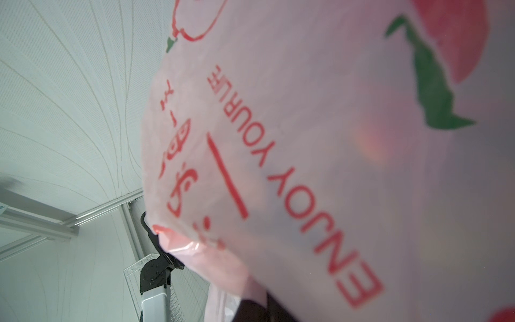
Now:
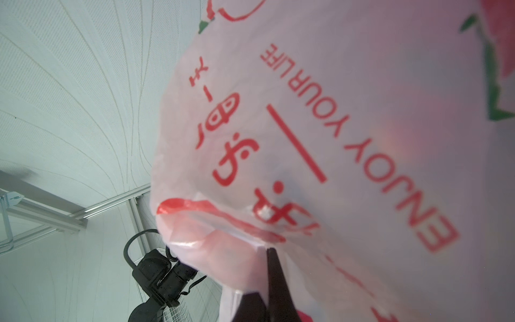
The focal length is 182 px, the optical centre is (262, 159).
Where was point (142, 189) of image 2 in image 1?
[135, 194]
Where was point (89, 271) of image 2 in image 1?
[82, 279]
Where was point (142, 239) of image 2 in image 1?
[135, 243]
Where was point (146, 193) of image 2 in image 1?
[139, 198]
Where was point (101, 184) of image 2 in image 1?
[92, 190]
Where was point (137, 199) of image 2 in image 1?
[129, 204]
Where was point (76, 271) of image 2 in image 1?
[68, 280]
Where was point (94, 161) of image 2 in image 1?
[82, 167]
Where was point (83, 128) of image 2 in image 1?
[68, 134]
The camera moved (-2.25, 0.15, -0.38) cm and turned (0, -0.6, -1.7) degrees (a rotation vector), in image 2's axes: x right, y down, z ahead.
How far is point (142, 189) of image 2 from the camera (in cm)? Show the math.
Same point in image 1: (135, 194)
Lens distortion: small
Without the rotation = (135, 194) rotated by (0, 0.6, 1.7) degrees = (137, 190)
Parallax in x = 137 - 142 = -5 px, too small to triangulate
Depth by eye ≈ 80.3 cm
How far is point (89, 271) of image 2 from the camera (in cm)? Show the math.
Same point in image 1: (82, 279)
Lens distortion: small, but non-square pixels can throw off triangulation
Depth by eye ≈ 65.8 cm
